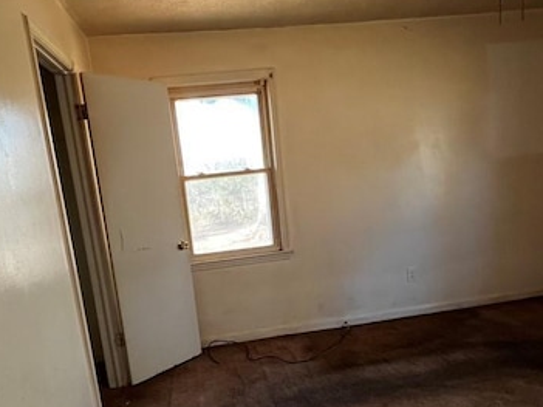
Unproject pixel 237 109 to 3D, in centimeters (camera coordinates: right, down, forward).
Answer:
(-28, -71, 323)

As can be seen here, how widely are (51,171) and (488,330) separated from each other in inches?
124

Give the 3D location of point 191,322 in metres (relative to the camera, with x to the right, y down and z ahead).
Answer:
(-0.61, 0.90, 2.90)

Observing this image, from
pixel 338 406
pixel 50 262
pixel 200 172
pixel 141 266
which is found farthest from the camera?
pixel 200 172

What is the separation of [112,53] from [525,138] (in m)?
3.41

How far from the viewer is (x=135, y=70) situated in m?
3.03

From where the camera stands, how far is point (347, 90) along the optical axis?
332 centimetres

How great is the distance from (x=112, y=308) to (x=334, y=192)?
1.91m

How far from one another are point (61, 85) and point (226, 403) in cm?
211

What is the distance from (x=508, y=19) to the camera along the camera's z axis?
3.56m

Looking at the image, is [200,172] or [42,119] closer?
[42,119]

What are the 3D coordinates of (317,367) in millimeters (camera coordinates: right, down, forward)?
(311, 1133, 2652)

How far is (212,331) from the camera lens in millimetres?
3152

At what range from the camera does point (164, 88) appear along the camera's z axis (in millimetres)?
2831

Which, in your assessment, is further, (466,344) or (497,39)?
(497,39)

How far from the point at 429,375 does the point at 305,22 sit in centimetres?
261

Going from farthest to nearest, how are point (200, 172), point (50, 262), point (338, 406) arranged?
point (200, 172) > point (338, 406) > point (50, 262)

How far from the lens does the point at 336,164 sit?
332cm

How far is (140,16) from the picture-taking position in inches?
106

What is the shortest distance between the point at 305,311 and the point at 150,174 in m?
1.68

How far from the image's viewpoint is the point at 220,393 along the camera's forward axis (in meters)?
2.38

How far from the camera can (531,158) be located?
144 inches

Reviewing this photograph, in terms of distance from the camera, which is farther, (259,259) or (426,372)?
(259,259)
